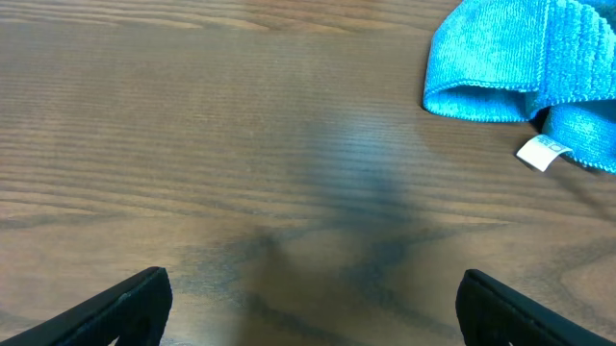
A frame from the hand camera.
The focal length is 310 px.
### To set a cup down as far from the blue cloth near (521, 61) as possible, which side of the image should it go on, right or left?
Left

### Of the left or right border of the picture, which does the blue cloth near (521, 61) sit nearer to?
Right

